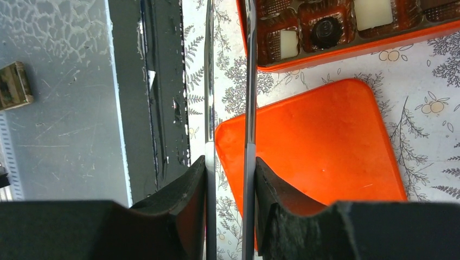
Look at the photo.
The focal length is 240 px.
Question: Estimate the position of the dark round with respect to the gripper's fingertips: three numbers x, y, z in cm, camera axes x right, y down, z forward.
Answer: (9.0, -11.3, 6.9)

